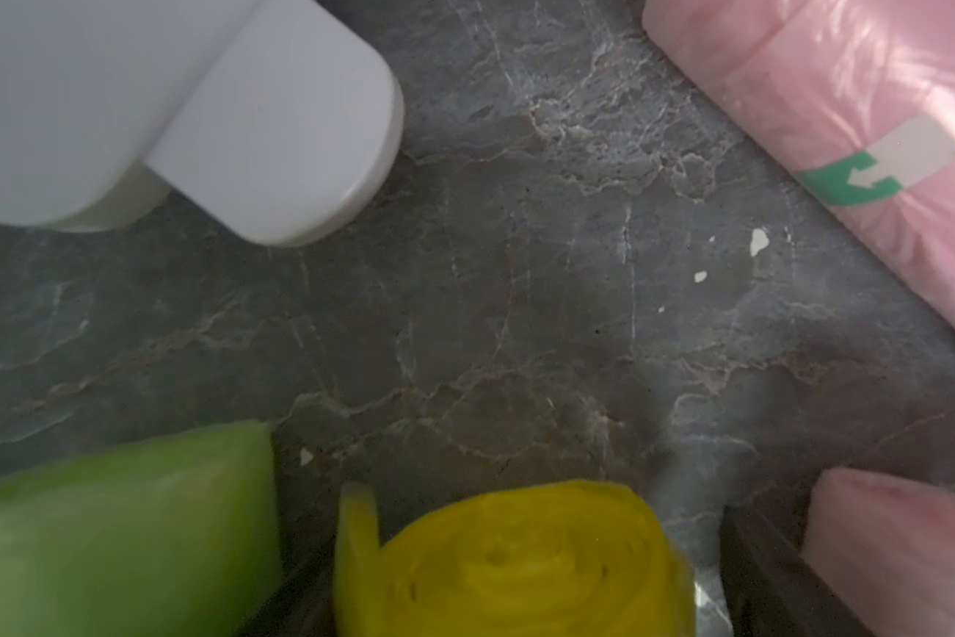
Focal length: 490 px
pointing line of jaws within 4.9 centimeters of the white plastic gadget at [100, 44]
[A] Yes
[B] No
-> B
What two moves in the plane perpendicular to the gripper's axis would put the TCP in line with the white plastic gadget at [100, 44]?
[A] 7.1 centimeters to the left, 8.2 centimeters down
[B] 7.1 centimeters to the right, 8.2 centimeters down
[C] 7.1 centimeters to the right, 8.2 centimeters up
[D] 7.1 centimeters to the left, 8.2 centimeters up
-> D
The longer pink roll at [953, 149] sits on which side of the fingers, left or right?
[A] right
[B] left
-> A
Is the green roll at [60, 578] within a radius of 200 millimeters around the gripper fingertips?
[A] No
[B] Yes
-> B
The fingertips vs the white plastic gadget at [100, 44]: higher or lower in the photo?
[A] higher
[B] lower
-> B
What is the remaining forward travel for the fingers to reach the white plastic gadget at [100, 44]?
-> 2.2 centimeters.
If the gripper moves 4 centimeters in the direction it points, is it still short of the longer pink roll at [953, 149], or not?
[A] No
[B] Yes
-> A
